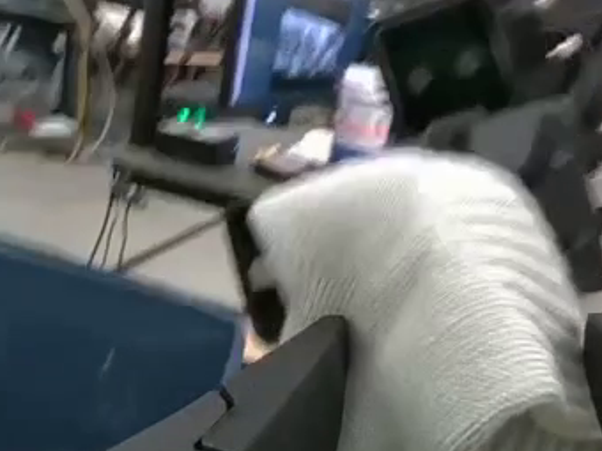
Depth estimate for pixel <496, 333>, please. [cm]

9.2 centimetres

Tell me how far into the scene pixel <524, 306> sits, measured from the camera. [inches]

3.8 inches

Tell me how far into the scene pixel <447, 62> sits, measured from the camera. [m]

0.200 metres

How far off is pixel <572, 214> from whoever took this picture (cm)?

15.6 centimetres

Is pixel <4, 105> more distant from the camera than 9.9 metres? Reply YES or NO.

NO

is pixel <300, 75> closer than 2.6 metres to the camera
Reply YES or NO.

YES

